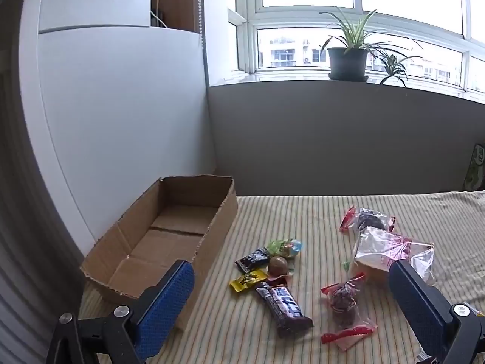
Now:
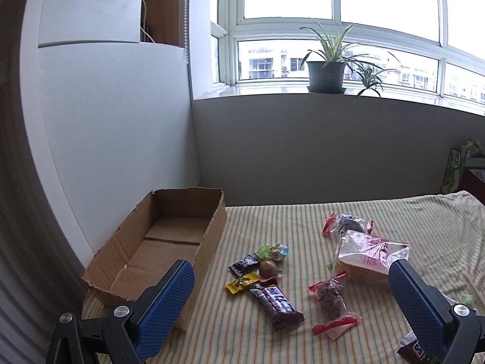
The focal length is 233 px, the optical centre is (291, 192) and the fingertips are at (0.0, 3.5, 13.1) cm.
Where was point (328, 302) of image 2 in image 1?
[341, 308]
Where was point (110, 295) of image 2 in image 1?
[109, 290]
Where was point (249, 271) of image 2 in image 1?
[257, 267]
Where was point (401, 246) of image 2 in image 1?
[424, 246]
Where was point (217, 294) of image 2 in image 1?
[220, 291]
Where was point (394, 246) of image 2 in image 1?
[417, 247]
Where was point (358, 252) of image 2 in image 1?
[378, 252]
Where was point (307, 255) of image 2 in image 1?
[322, 252]
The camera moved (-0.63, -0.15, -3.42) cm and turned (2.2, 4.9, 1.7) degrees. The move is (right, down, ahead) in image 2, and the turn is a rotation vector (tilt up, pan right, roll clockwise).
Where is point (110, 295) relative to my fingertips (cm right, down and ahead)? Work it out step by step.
Same point in image 1: (109, 290)
Lens distortion: too large to triangulate
Depth by eye ≈ 20.1 cm
Right of the camera ≈ -22.4 cm
Down from the camera ≈ 12.7 cm
Offset = (right, down, depth) − fingertips = (-22.4, 12.7, 20.1) − (0.0, 3.5, 13.1) = (-22.4, 9.2, 7.0) cm
Is that point where the fingertips would close? no
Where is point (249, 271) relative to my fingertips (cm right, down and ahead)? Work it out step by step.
Same point in image 1: (257, 267)
Lens distortion: too large to triangulate
Depth by eye ≈ 33.0 cm
Right of the camera ≈ -6.3 cm
Down from the camera ≈ 11.7 cm
Offset = (right, down, depth) − fingertips = (-6.3, 11.7, 33.0) − (0.0, 3.5, 13.1) = (-6.3, 8.2, 19.9) cm
Is that point where the fingertips would close? no
